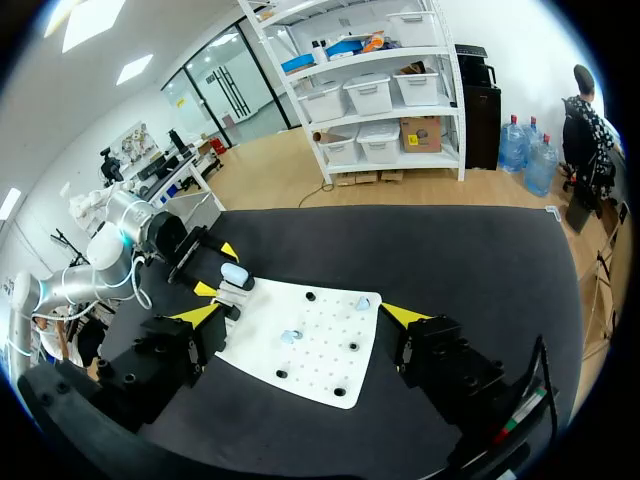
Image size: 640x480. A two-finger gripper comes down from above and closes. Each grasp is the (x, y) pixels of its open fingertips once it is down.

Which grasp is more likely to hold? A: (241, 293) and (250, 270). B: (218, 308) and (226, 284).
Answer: A

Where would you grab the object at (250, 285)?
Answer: [[235, 292], [246, 268]]

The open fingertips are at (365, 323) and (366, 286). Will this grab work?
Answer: Yes

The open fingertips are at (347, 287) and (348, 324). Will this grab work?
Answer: No

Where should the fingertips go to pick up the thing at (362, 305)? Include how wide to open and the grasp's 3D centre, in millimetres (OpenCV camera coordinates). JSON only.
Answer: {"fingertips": [[363, 293], [364, 316]], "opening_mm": 34, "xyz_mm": [74, 93, 261]}

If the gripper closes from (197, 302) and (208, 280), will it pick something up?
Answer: Yes

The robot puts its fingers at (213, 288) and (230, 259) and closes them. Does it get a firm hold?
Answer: No

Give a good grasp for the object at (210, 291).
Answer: [[197, 302], [208, 280]]

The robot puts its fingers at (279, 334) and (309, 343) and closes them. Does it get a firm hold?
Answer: Yes

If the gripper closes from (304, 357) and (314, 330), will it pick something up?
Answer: No

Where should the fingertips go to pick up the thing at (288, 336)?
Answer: [[287, 350], [299, 325]]

